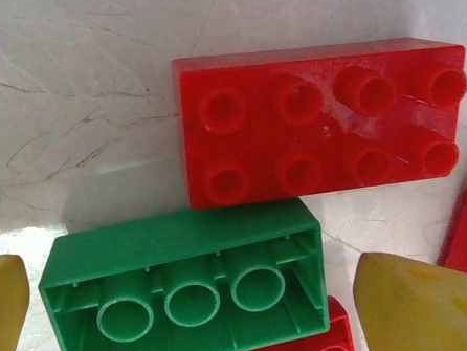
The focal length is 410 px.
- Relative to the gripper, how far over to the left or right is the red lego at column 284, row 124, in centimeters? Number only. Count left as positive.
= -2.0
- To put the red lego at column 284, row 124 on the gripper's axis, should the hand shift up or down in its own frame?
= up
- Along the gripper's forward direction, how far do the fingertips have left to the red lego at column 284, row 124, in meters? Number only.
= 0.012
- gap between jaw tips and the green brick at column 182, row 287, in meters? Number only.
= 0.003
